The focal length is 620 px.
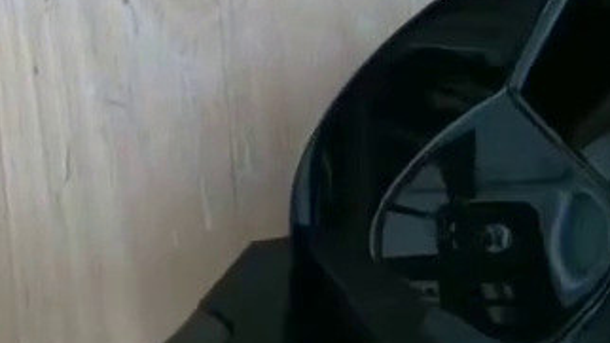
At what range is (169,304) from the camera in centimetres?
12.6

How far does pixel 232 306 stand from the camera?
75 millimetres

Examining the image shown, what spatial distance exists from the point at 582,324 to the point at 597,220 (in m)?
0.02

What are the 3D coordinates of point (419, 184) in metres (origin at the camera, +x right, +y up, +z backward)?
(0.022, -0.002, -0.124)

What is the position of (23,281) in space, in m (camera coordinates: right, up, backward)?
(-0.058, -0.023, -0.122)

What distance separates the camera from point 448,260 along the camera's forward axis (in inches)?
4.89

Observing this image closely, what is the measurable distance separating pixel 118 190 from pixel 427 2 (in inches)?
2.96

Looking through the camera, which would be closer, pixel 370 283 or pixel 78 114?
pixel 370 283

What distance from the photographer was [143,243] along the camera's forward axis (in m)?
0.12

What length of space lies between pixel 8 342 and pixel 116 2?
0.07m

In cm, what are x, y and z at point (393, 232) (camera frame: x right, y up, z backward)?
(1.7, -1.2, -12.2)

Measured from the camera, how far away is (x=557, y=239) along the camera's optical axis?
0.419 ft

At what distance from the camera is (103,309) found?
125 mm

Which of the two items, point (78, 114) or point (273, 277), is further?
point (78, 114)

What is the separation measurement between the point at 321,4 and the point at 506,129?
45mm

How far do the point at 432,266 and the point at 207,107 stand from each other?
0.180 feet

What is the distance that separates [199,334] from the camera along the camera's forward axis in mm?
68

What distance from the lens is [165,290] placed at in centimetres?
12.6

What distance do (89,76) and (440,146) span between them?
0.07 metres

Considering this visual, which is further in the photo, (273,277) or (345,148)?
(345,148)

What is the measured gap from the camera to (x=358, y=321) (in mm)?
73
